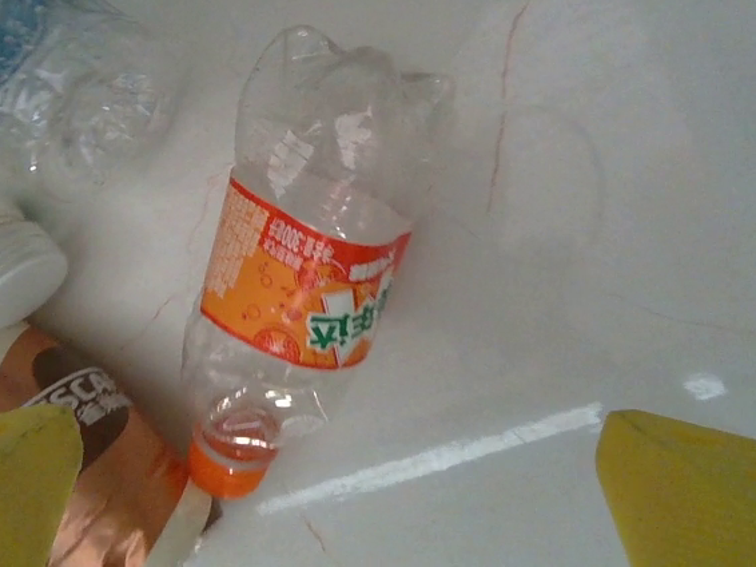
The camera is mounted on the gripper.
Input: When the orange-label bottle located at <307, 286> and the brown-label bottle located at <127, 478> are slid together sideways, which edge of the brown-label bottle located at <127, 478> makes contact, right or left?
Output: right
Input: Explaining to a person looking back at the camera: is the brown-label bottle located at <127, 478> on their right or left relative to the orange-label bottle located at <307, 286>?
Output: right
